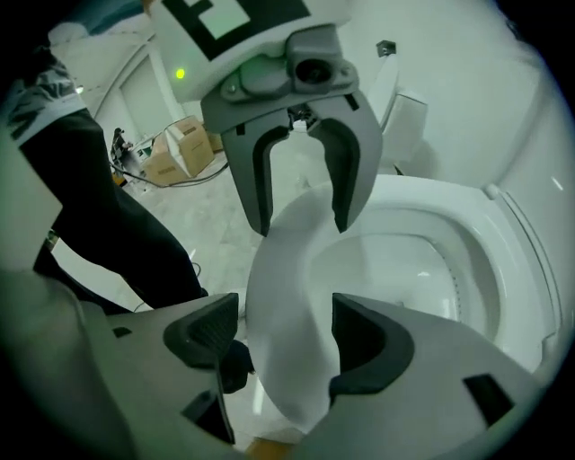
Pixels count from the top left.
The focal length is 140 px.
Which object lies further away from the lens, the spot at column 257, row 240 or the spot at column 248, row 183?
=> The spot at column 257, row 240.
Nearer to camera: the spot at column 207, row 162, or the spot at column 219, row 278?
=> The spot at column 219, row 278.
What's the camera's distance to the spot at column 222, row 158? In mm, please. A rough figure will do. Write numbers in words.
=> One thousand five hundred millimetres.
Estimate depth: the spot at column 396, row 169. In mm, please. A rough figure will do. Write numbers in words.
=> Five hundred ninety-three millimetres.
Would you say the spot at column 318, row 166 lies more than 310 millimetres from where the camera is?
=> Yes.
Can you estimate how far the spot at column 207, row 162 is from the spot at column 257, row 240? In mm, please. A rough figure will do. Write numbers in words.
=> One thousand three hundred ninety-six millimetres.
